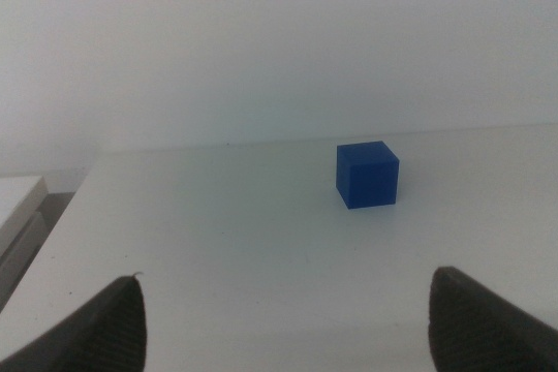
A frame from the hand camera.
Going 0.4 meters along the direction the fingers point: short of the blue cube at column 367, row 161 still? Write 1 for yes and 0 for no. 0
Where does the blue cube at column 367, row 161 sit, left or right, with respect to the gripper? right
